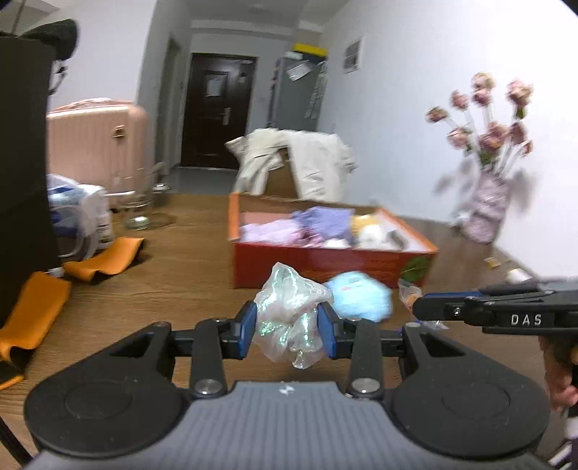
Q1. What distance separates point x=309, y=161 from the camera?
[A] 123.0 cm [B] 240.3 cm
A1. A

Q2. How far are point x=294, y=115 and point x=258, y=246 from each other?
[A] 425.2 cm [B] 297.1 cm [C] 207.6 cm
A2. B

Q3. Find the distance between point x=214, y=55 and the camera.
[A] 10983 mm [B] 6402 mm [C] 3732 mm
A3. C

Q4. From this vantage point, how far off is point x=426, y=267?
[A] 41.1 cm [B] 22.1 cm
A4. A

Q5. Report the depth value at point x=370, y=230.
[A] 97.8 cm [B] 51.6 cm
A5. B

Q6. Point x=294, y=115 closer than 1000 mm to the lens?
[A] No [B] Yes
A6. A

